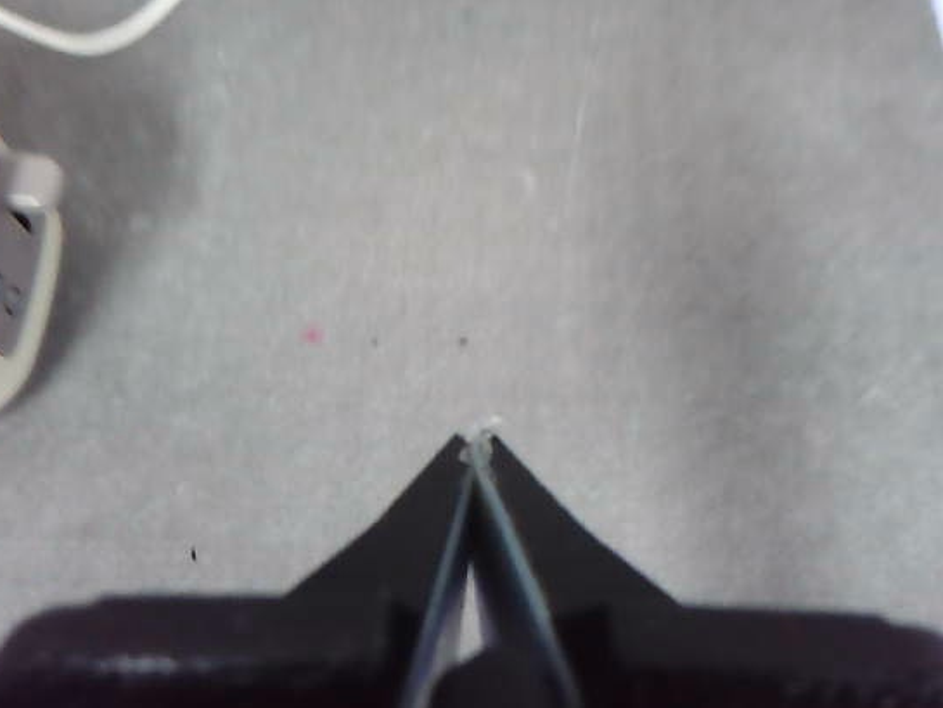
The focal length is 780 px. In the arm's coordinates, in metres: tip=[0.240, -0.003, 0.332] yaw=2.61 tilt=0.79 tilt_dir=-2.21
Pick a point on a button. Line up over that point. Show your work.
Button: pixel (28, 177)
Spot straight below the gripper: (413, 577)
Gap right in the picture: about -0.179 m
Gap up in the picture: about 0.150 m
Picture right, in the arm's axes = (cos(yaw), sin(yaw)) = (cos(2.61), sin(2.61)) = (-0.862, 0.507)
Picture up, in the arm's axes = (-sin(yaw), cos(yaw)) = (-0.507, -0.862)
Move = gap right * picture right + gap up * picture up = -0.179 * (-0.862, 0.507) + 0.150 * (-0.507, -0.862) = (0.078, -0.220) m
Target = tip + move = (0.240, -0.003) + (0.078, -0.220) = (0.318, -0.223) m
Length of the move = sqrt(0.078^2 + (-0.220)^2) = 0.233 m
Already lined up (within 0.02 m)? 0.233 >= 0.02, so no
